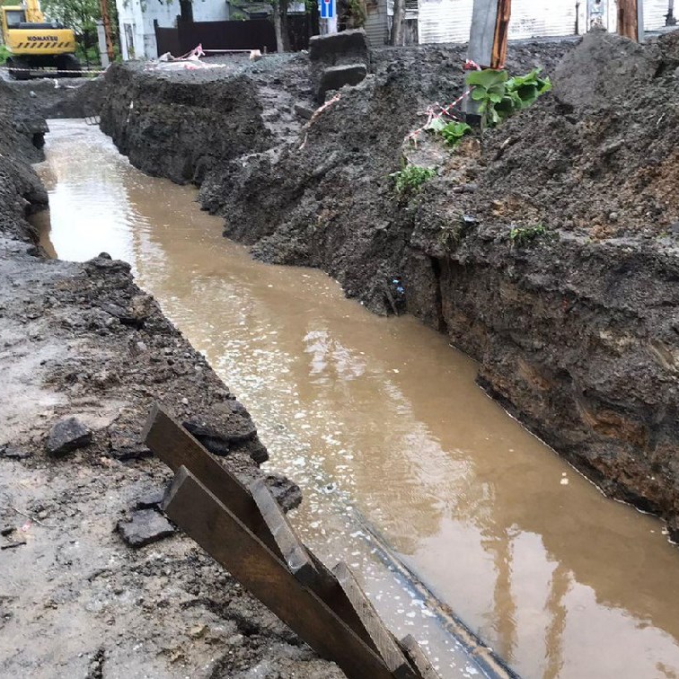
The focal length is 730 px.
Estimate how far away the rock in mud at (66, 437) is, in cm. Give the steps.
Opposite edges: (45, 449), (91, 430)
Real size ≈ 28.3 cm
Apparent size = √((91 − 45)² + (449 − 430)²) = 50 px
Distance from the camera = focal length × real size ÷ apparent size = 730 × 28.3 ÷ 50 = 413.2 cm
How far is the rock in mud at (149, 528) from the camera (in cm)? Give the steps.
Opposite edges: (120, 537), (167, 519)
Real size ≈ 24.6 cm
Apparent size = √((167 − 120)² + (537 − 519)²) = 50 px
Distance from the camera = focal length × real size ÷ apparent size = 730 × 24.6 ÷ 50 = 359.2 cm
